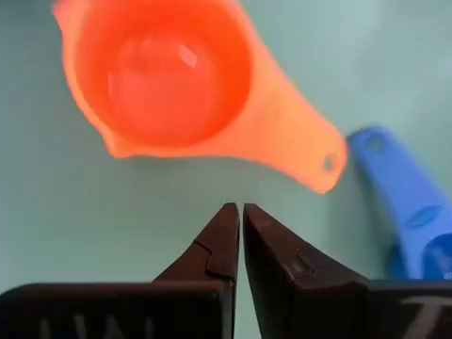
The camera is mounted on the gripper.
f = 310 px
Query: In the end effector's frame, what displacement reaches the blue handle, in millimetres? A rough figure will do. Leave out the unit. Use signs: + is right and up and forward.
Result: +138, -66, +70
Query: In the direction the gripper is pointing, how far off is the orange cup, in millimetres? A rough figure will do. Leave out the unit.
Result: 71
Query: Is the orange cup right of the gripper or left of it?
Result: left
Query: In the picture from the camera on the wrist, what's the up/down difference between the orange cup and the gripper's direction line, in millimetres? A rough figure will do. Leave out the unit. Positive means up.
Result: +36
